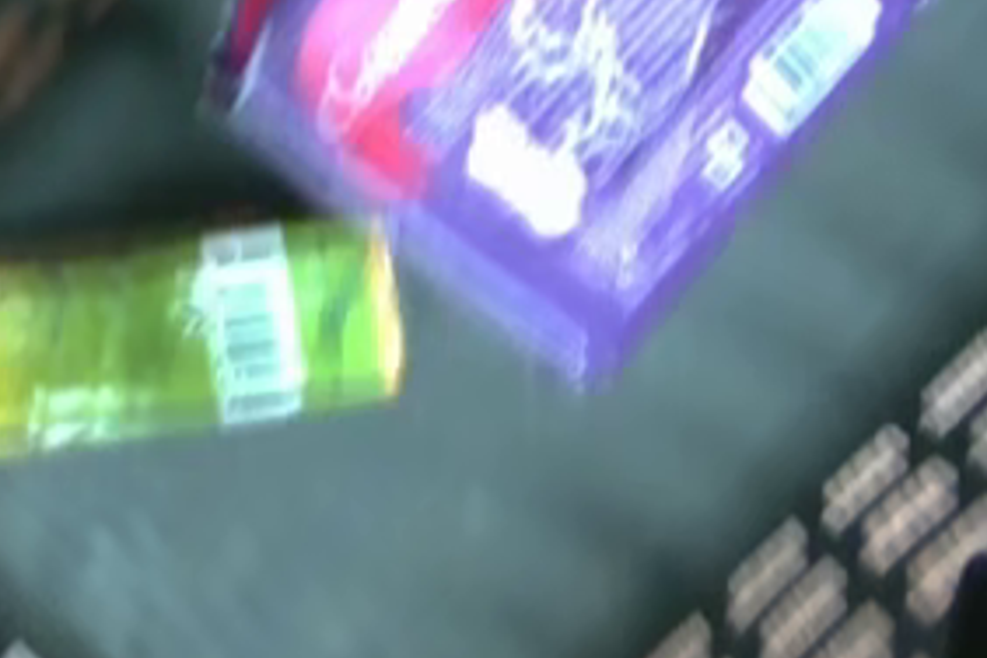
Width across the barcode near 246,264, please. Measure in centimeters.
Roughly 2.1 centimeters.
What's the end-to-end length of the barcode near 246,264 (centimeters)?
Roughly 4.5 centimeters.
Report the depth value at the barcode near 246,264. Measure in centimeters.
Roughly 26.5 centimeters.
